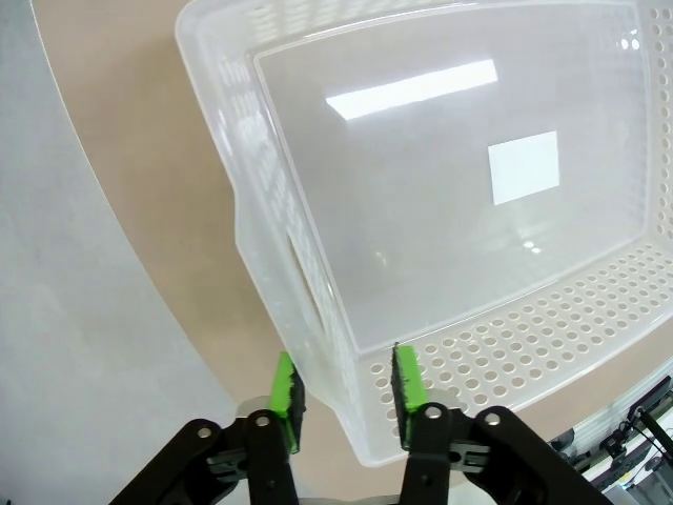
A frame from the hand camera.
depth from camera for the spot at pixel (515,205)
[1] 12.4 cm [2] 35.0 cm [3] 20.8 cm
[3] 20.8 cm

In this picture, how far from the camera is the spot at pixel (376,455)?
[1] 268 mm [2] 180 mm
[2] 180 mm

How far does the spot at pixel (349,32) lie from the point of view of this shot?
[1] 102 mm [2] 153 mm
[2] 153 mm

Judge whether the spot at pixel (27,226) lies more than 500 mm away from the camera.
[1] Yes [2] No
[1] Yes

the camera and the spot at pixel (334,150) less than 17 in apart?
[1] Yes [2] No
[1] Yes

